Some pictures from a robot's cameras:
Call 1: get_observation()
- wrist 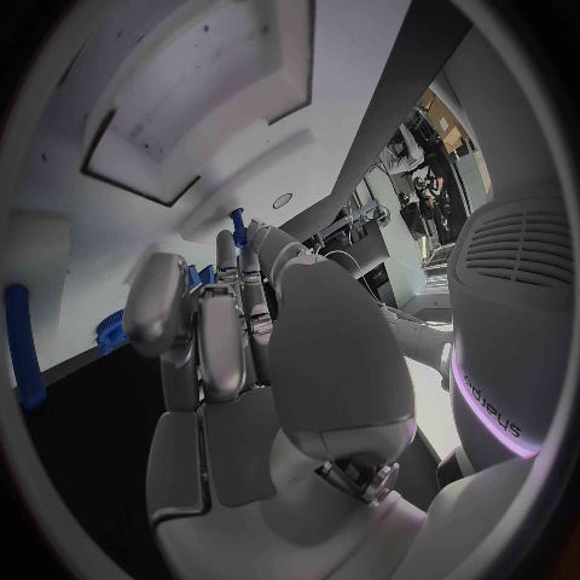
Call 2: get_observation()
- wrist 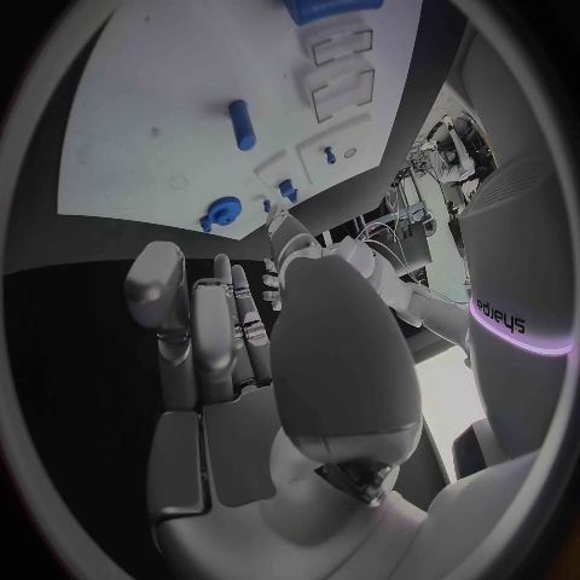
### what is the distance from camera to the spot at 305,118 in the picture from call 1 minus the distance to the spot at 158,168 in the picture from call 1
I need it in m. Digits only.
0.037

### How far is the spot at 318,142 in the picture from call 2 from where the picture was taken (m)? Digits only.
0.184

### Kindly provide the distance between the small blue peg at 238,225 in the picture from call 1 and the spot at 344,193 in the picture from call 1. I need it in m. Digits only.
0.284

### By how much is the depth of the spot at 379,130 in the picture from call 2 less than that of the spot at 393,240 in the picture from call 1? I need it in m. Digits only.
2.541

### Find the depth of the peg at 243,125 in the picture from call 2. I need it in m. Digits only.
0.098

